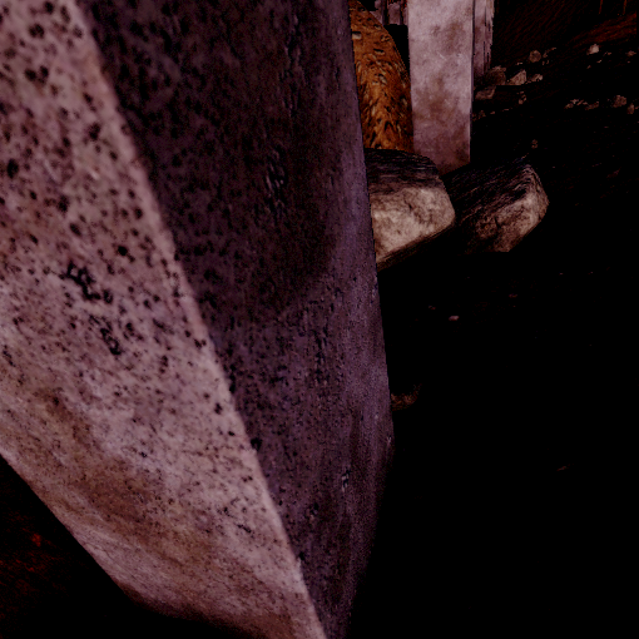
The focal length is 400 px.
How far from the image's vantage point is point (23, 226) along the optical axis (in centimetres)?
35

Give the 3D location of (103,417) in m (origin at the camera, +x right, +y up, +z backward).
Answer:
(-0.28, -0.13, -0.50)

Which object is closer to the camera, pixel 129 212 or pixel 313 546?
pixel 129 212

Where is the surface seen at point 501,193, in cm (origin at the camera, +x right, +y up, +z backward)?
(125, 86, -291)

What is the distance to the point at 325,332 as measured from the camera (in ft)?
2.09

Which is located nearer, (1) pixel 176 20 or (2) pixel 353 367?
(1) pixel 176 20

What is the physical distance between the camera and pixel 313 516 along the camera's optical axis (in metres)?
0.61

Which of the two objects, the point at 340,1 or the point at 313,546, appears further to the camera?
the point at 340,1

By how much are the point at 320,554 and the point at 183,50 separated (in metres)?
0.69

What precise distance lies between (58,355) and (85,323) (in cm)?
9

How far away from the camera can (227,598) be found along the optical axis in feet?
2.37

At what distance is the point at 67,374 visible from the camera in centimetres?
47

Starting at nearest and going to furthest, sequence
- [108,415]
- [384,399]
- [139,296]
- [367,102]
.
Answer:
[139,296]
[108,415]
[384,399]
[367,102]

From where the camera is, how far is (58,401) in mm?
517

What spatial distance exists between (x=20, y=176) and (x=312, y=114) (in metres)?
0.38

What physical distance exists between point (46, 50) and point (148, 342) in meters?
0.23

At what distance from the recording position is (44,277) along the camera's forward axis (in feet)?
1.26

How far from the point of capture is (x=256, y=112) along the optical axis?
43cm

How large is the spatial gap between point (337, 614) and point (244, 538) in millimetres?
341

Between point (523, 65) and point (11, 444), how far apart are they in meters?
17.1

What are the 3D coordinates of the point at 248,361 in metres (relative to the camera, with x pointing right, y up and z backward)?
(-0.08, -0.05, -0.42)

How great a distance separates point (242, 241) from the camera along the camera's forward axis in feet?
1.35

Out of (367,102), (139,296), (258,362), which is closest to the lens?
(139,296)
